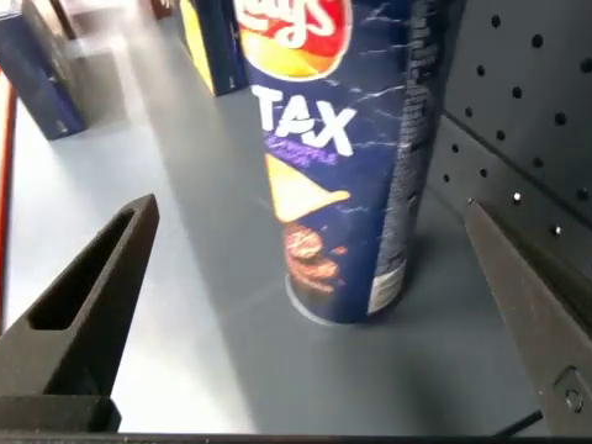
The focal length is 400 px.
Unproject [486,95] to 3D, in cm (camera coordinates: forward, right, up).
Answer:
(22.3, 10.5, 6.9)

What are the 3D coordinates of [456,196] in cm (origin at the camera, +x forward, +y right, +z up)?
(27.4, 10.8, 1.7)

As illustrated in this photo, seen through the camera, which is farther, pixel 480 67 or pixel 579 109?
pixel 480 67

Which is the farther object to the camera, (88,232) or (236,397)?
(88,232)

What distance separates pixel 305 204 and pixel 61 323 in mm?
102

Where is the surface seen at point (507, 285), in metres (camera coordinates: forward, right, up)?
(0.101, 0.053, -0.016)

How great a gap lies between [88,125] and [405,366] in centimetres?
35.7

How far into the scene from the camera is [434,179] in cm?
28.9

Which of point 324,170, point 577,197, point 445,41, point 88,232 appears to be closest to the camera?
point 445,41

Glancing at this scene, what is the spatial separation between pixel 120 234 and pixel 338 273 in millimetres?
113

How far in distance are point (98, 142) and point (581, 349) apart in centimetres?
39.2

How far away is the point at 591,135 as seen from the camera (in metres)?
0.17

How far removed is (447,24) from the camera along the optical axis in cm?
11.4

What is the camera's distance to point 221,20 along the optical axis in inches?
13.11

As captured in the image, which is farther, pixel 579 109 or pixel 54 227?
pixel 54 227

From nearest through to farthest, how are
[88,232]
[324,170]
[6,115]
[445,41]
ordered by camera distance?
[445,41] < [324,170] < [88,232] < [6,115]

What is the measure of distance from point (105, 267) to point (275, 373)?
0.16 meters

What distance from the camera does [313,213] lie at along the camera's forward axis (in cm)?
16.7

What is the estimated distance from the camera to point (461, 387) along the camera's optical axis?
8.62 inches

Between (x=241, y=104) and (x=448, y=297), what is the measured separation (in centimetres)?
26.3

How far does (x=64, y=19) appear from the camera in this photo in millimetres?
478

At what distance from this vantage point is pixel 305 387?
22.1 centimetres

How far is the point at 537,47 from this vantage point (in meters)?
0.19
